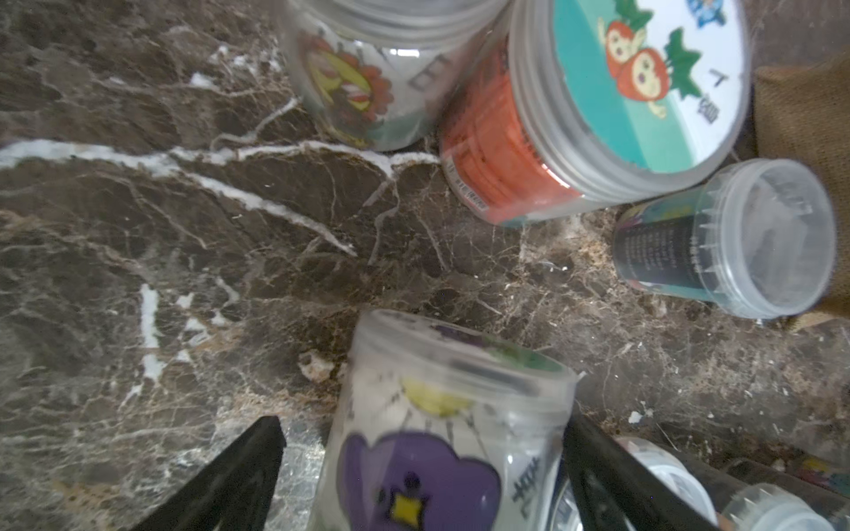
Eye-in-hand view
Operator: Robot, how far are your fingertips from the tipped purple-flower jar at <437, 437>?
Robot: Around 0.026 metres, I'd say.
